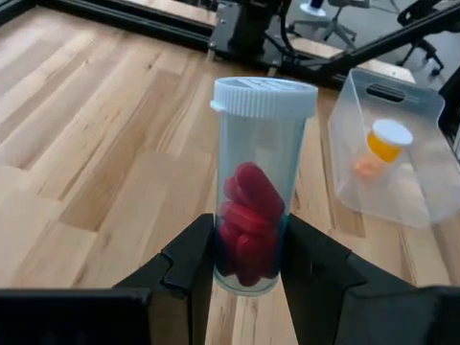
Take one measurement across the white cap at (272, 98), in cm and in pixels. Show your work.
Real size ≈ 2.7 cm
Edge pixels: (214, 95), (316, 101)
Size in pixels = sqrt((316 - 214)^2 + (101 - 95)^2) = 102 px
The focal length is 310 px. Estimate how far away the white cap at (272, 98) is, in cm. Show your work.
Depth = focal length * real size / size in pixels = 310 * 2.7 / 102 = 8.2 cm
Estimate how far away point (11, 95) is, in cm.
37.0
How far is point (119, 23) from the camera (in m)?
0.530
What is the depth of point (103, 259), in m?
0.264
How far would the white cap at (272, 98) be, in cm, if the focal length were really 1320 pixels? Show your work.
Depth = focal length * real size / size in pixels = 1320 * 2.7 / 102 = 34.9 cm
